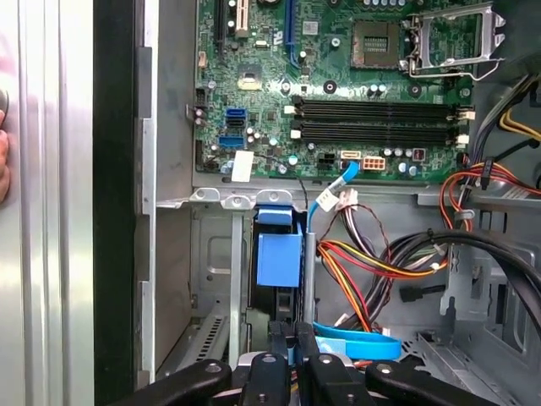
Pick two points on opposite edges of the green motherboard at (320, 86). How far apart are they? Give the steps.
True size ≈ 24.1 cm
Edge pixels: (196, 83), (470, 91)
Apparent size = √((470 − 196)² + (91 − 83)²) = 274 px
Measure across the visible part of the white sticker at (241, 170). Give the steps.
True size ≈ 2.4 cm
Edge pixels: (240, 181), (245, 150)
Apparent size = √((245 − 240)² + (181 − 150)²) = 31 px
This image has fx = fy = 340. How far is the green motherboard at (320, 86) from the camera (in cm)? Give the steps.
Distance = focal length × true size ÷ apparent size = 340 × 24.1 ÷ 274 = 29.9 cm
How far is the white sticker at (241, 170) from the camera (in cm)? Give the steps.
Distance = focal length × true size ÷ apparent size = 340 × 2.4 ÷ 31 = 26.3 cm
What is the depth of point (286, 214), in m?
0.159
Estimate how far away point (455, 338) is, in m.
0.308
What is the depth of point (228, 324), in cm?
29.6
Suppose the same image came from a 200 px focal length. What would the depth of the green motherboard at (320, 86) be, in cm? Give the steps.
Distance = focal length × true size ÷ apparent size = 200 × 24.1 ÷ 274 = 17.6 cm
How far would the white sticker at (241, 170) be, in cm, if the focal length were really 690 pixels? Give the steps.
Distance = focal length × true size ÷ apparent size = 690 × 2.4 ÷ 31 = 53.4 cm
